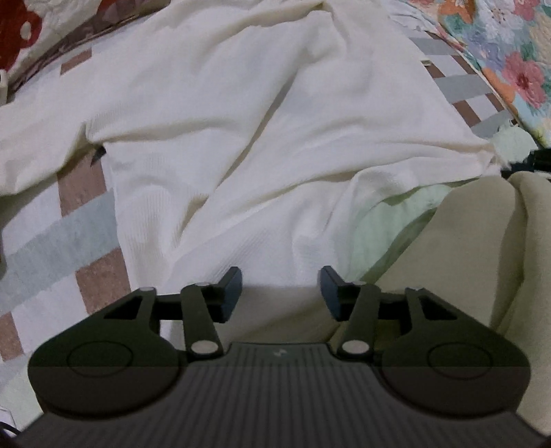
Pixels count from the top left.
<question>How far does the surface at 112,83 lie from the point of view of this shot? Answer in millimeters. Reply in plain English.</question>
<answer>The z-distance from the camera to the surface at 112,83 is 242 mm.</answer>
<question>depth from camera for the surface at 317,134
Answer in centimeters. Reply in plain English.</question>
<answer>From the lens, the surface at 317,134 is about 26.3 cm away.</answer>
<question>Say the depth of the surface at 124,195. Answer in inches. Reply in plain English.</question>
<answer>Measured from the camera, the surface at 124,195 is 8.6 in away.</answer>
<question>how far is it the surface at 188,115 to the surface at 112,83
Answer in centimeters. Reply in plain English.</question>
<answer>A straight line from the surface at 188,115 to the surface at 112,83 would be 12.8 cm long.</answer>
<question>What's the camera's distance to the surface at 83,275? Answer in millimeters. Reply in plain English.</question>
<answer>The surface at 83,275 has a depth from the camera of 198 mm.</answer>
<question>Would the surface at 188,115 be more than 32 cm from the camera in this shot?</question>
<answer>no</answer>
